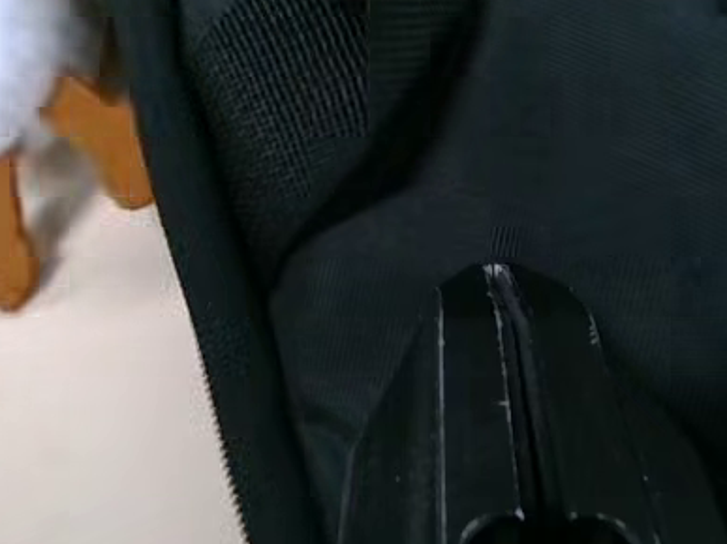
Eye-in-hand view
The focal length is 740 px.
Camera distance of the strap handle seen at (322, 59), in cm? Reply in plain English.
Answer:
The distance from the camera to the strap handle seen at (322, 59) is 10.6 cm.
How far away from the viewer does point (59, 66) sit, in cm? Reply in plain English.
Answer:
Point (59, 66) is at a depth of 14.6 cm.
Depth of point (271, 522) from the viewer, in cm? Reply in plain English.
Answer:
The estimated depth of point (271, 522) from the camera is 9.7 cm.
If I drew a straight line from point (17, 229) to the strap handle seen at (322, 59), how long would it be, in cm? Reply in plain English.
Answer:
The segment joining point (17, 229) and the strap handle seen at (322, 59) has a length of 9.1 cm.
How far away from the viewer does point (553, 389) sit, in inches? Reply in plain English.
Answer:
In camera coordinates, point (553, 389) has a depth of 2.6 in.
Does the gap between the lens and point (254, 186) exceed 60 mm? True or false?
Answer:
true
